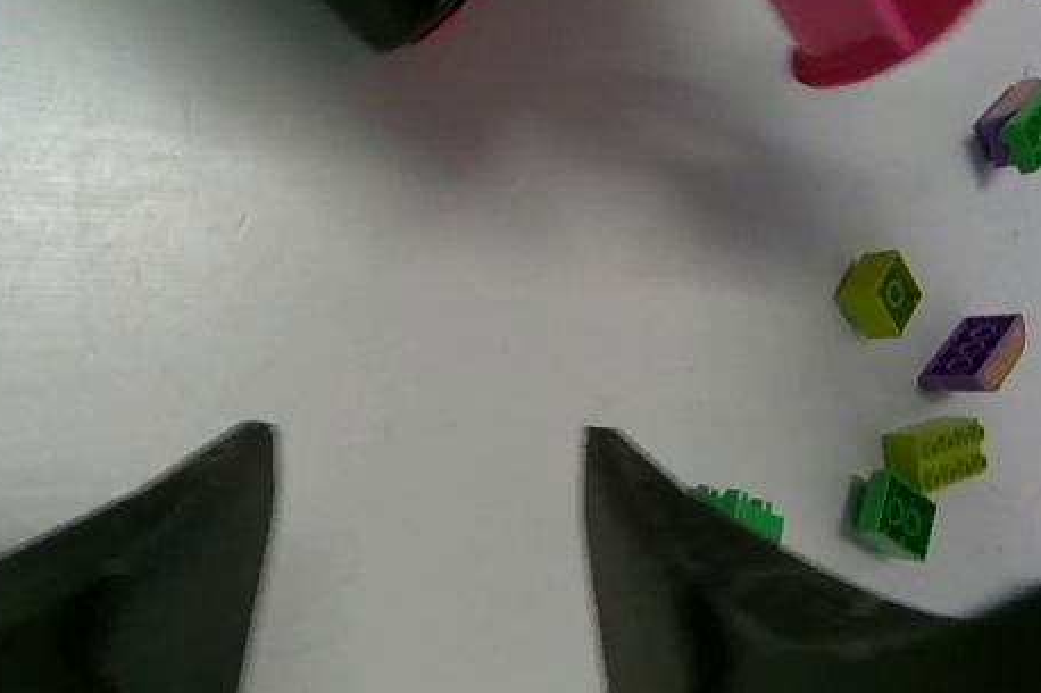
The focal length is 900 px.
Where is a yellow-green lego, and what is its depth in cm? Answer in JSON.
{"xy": [937, 455], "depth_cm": 46.1}
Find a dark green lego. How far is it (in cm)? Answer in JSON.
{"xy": [1033, 132], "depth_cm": 51.5}
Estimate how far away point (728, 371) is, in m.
0.403
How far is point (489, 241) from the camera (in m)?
0.332
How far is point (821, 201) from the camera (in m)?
0.446
